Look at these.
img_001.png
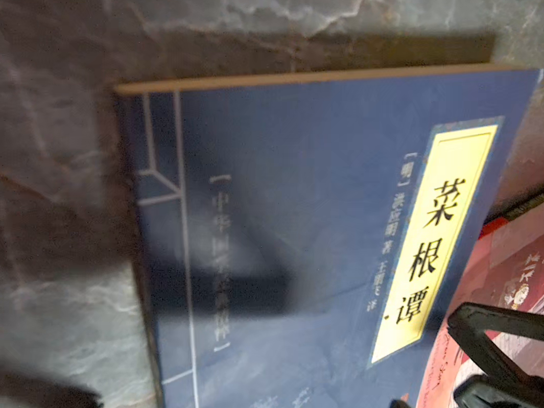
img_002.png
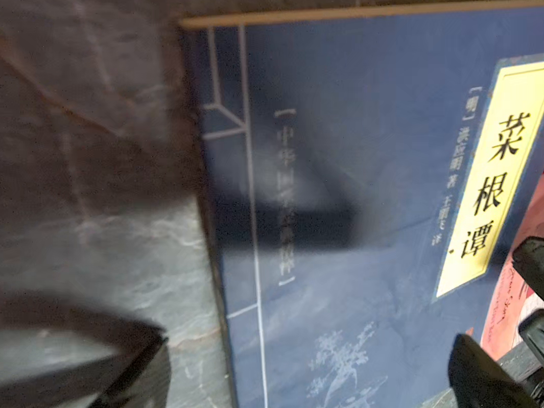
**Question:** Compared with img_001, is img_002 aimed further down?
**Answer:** Yes

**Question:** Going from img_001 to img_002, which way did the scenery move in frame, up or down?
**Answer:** Up

